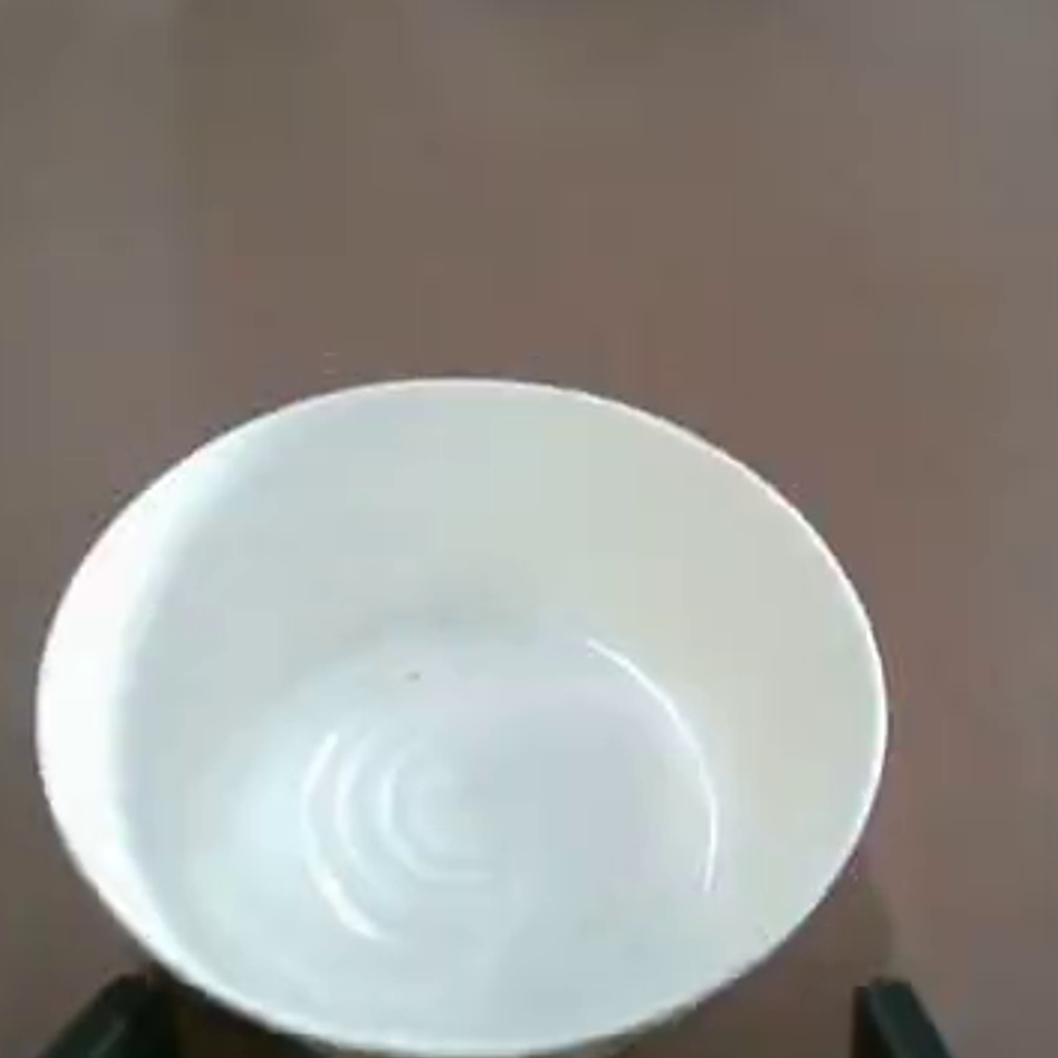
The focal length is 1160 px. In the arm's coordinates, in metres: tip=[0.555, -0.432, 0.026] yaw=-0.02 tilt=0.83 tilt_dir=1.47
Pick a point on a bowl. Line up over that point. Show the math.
Bowl: at (461, 706)
Where the gripper would land: (519, 1021)
Gap right in the image: about -0.012 m
Gap up in the image: about 0.053 m
Image right, in the arm's axes = (cos(yaw), sin(yaw)) = (cos(-0.02), sin(-0.02)) = (1.000, -0.020)
Image up, in the arm's axes = (-sin(yaw), cos(yaw)) = (0.020, 1.000)
Move = gap right * image right + gap up * image up = -0.012 * (1.000, -0.020) + 0.053 * (0.020, 1.000) = (-0.011, 0.053) m
New position = tip + move = (0.555, -0.432) + (-0.011, 0.053) = (0.544, -0.379) m
Distance to move = sqrt((-0.011)^2 + 0.053^2) = 0.054 m
Lined up before the move (within 0.02 m)? 0.054 >= 0.02, so no
